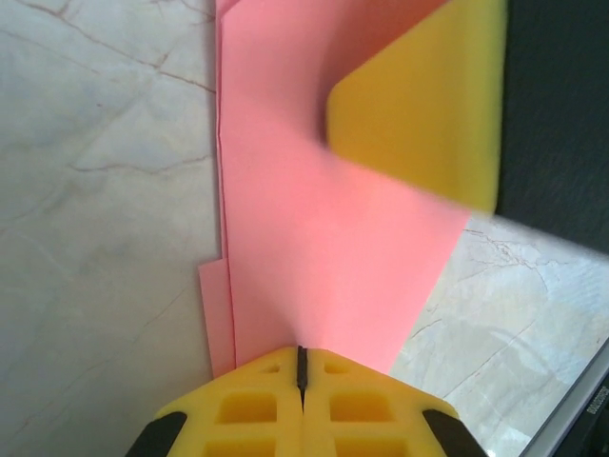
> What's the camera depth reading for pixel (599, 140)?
I'd say 48 mm.
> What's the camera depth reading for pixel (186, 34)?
I'd say 65 mm.
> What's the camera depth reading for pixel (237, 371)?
I'd say 78 mm.
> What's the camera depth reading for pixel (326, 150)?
I'd say 89 mm.
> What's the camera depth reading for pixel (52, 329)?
I'd say 60 mm.
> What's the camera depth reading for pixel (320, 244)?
I'd say 93 mm.
